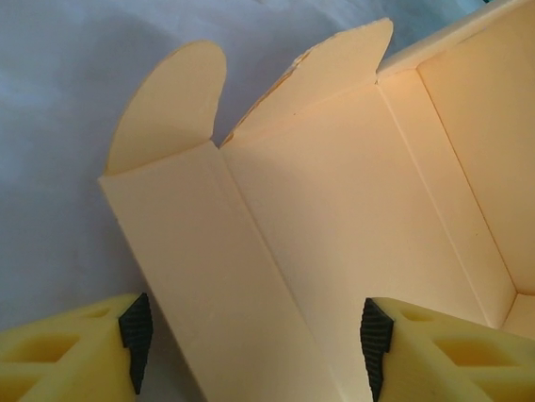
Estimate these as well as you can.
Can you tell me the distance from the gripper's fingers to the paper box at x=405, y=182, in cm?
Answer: 10.4 cm
